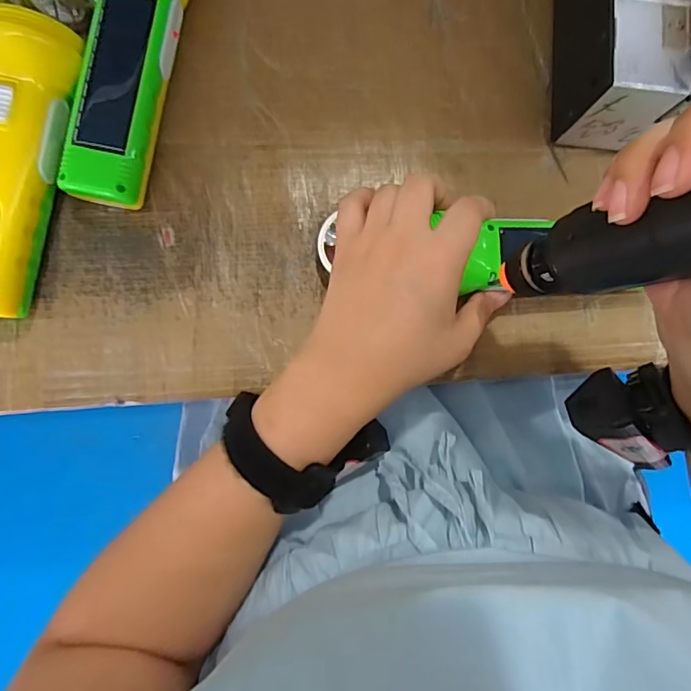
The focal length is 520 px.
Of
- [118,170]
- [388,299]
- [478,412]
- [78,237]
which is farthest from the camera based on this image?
[478,412]

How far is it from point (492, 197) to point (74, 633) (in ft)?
1.131

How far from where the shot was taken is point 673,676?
0.546 feet

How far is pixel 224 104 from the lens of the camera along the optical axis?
1.085 ft

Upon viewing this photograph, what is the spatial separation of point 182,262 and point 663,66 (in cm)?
29.7

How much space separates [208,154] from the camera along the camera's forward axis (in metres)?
0.329

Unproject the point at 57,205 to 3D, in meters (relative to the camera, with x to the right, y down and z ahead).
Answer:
(-0.171, -0.085, 0.322)

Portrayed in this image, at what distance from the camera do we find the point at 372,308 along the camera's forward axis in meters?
0.262

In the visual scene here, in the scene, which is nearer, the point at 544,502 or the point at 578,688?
the point at 578,688

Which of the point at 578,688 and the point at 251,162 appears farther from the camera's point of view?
the point at 251,162

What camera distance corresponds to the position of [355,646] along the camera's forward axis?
0.574 ft

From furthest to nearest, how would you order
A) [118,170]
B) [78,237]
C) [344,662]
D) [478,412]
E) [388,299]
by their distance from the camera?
[478,412], [78,237], [118,170], [388,299], [344,662]

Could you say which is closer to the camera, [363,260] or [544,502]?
[363,260]

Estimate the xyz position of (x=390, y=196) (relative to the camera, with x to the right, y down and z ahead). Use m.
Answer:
(0.026, -0.084, 0.286)

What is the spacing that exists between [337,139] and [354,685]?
0.291m

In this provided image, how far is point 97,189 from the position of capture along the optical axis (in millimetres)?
297

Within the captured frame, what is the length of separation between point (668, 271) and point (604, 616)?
0.123m

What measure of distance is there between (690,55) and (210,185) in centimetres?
28.6

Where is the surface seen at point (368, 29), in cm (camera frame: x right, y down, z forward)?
(1.6, -21.1, 33.6)

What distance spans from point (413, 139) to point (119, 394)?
9.54 inches

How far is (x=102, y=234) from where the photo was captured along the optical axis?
327 mm

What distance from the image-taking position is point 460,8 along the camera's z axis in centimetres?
33.9

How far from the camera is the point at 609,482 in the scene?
39.5cm
